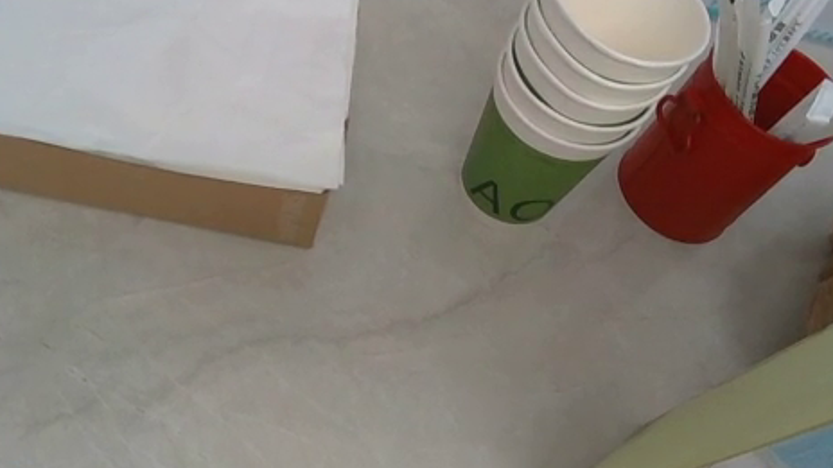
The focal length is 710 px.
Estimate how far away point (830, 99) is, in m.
0.324
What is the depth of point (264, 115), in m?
0.390
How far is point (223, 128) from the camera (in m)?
0.379
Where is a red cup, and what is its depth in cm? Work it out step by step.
Position in the image: (701, 164)
Edges: (640, 218), (812, 61)
Size in the image = √((812 − 640)² + (218 − 61)²) = 233 px
True size ≈ 14.8 cm
Depth = focal length × true size / size in the image = 710 × 14.8 / 233 = 45.1 cm
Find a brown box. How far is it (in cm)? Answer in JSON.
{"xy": [26, 165], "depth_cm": 37.1}
